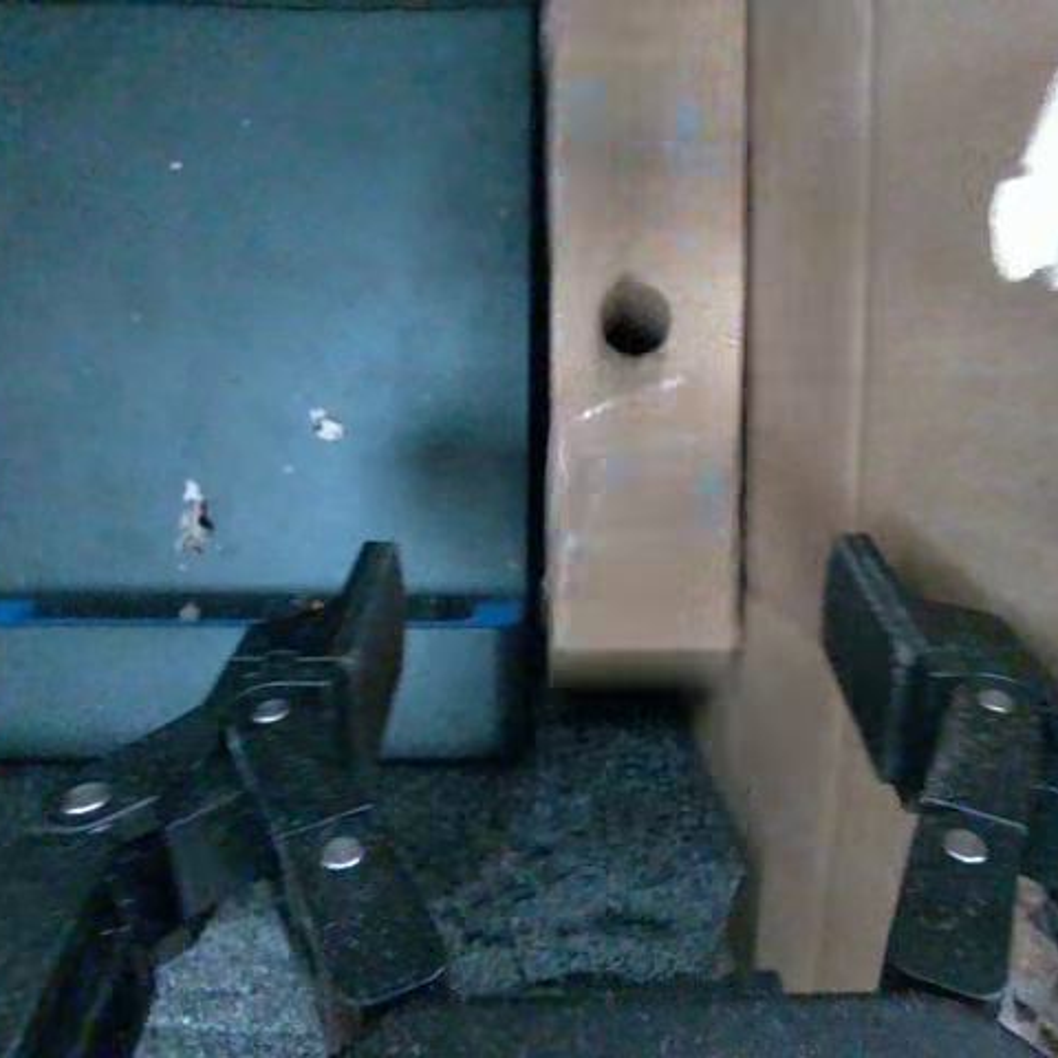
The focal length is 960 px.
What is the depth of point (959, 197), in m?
0.146
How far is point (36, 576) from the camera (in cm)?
28.6
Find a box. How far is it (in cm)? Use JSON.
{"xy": [640, 472], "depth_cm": 24.0}
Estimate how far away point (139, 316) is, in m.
0.273
